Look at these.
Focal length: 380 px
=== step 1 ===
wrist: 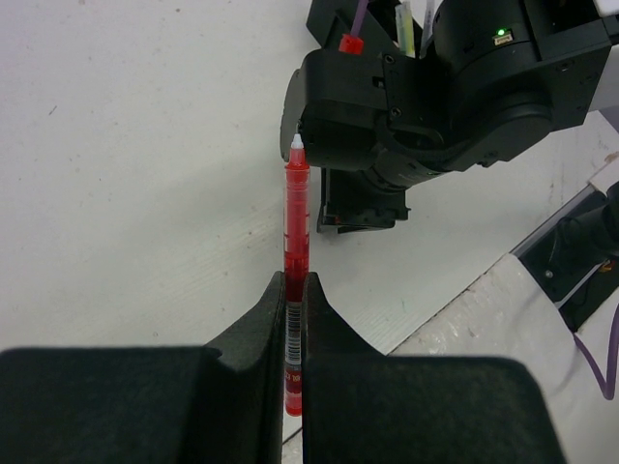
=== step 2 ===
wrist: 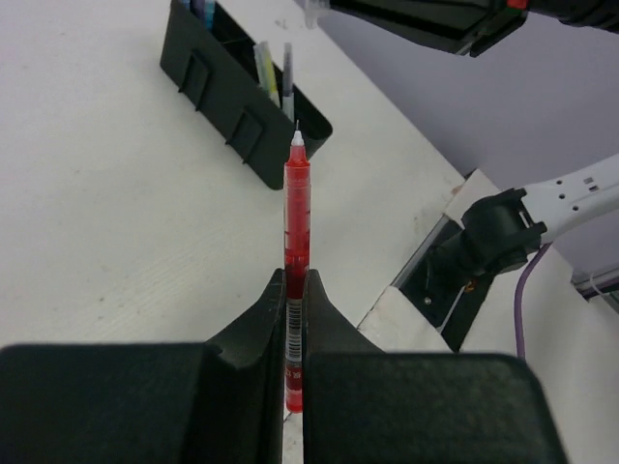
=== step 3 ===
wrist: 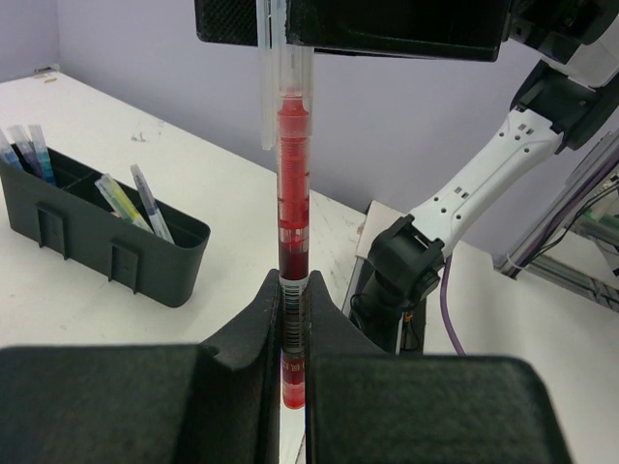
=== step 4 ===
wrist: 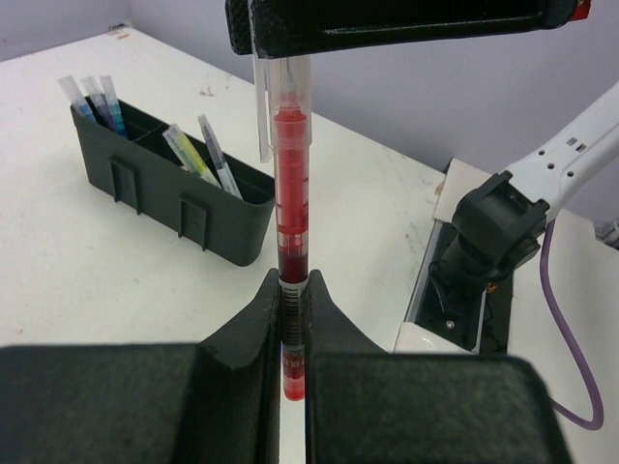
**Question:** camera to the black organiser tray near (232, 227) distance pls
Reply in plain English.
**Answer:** The distance from the camera to the black organiser tray near (232, 227) is 15.3in.

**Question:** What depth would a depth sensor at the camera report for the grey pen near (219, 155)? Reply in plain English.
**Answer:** The camera sees the grey pen near (219, 155) at a depth of 15.3in.

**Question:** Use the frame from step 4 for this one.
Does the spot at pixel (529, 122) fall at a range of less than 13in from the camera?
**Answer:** no

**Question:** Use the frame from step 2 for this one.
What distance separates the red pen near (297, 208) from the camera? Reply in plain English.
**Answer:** Looking through the camera, the red pen near (297, 208) is about 5.2in away.

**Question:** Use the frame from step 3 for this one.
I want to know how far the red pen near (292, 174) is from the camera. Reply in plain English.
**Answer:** Along the camera's viewing axis, the red pen near (292, 174) is 4.2in out.

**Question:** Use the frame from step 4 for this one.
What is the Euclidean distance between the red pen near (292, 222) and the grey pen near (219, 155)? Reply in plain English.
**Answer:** The straight-line distance between the red pen near (292, 222) and the grey pen near (219, 155) is 12.0in.

